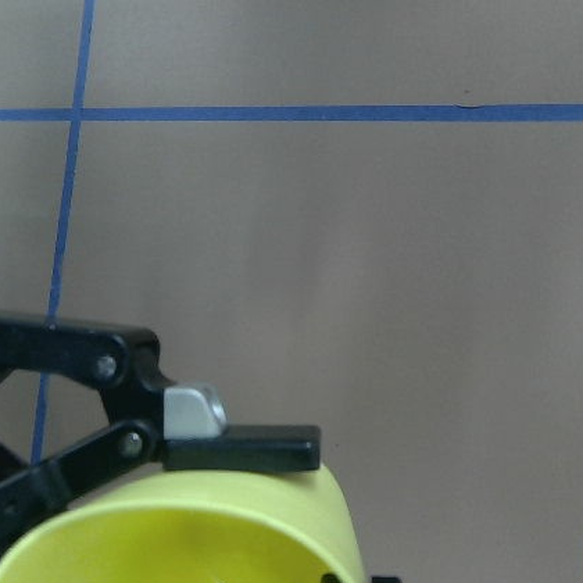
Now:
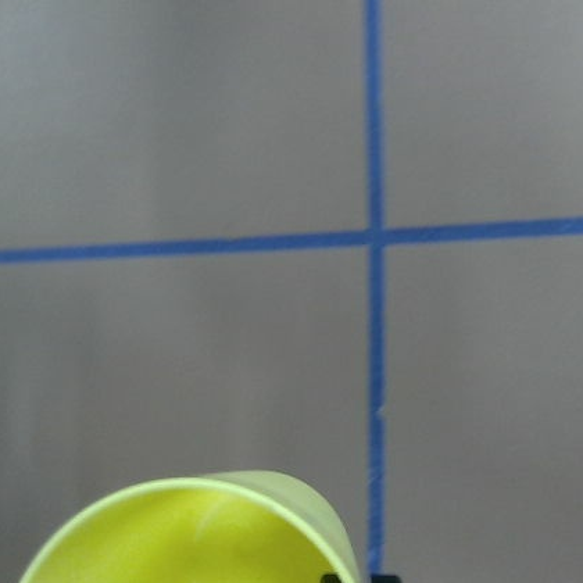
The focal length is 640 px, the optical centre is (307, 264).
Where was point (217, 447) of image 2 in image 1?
[431, 325]
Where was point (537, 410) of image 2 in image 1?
out of view
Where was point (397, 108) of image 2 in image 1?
out of view
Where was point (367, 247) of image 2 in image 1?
out of view
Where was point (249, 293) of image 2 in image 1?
[484, 166]
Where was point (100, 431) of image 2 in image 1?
[301, 298]
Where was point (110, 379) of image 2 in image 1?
[316, 246]
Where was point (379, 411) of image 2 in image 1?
out of view
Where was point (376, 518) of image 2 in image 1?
out of view
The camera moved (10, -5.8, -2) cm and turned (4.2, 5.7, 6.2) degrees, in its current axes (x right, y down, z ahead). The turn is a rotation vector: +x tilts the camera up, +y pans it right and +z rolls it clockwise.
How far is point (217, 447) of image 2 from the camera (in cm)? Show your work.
Match in image 1: (431, 325)
Lens distortion: small
Without the rotation = (431, 325) rotated by (-4.2, -5.7, -6.2) degrees = (375, 361)
Disparity in x = 375 - 217 = 158 px
Pixels from centre = 375 - 307 = 68 px
Depth = (focal length × move right - pixels from centre × move ahead) / disparity = (640 × 10 - 68 × (-2)) / 158 = (6400 - (-136)) / 158 = 6536 / 158 = 41.4 cm
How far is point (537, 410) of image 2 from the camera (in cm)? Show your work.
Match in image 1: out of view, so can't triangulate
Depth by eye ≈ 36.0 cm
